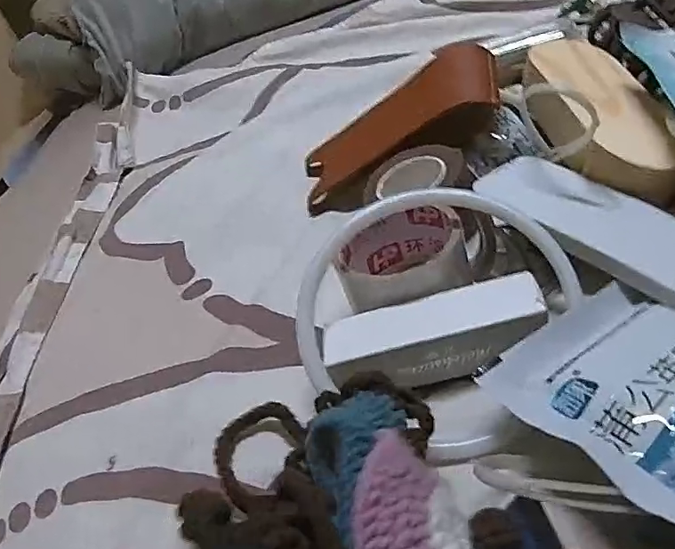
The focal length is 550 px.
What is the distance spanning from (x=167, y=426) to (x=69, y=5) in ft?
2.400

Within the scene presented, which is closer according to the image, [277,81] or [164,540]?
[164,540]

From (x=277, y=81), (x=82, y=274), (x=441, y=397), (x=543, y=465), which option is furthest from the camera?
(x=277, y=81)

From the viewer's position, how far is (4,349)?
0.244 m

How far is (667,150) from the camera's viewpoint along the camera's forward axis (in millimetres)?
165

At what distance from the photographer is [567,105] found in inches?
7.23

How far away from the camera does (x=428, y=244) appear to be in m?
0.167

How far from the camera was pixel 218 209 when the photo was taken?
11.03 inches

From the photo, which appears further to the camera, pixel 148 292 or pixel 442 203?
pixel 148 292

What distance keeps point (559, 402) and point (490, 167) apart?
11.4 centimetres

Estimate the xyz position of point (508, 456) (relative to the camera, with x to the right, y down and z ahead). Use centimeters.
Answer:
(4.3, 4.5, 12.7)

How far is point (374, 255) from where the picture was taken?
0.562 ft

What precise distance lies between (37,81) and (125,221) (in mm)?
623

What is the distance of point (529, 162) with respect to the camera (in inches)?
7.46

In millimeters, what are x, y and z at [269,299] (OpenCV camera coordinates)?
(-26, 9, 208)

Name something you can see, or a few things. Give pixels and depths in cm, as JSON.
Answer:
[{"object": "white flat case", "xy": [612, 230], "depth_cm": 15.5}, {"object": "brown leather strap", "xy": [416, 109], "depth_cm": 22.7}]

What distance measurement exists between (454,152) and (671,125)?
8.2cm

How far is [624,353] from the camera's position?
122 mm
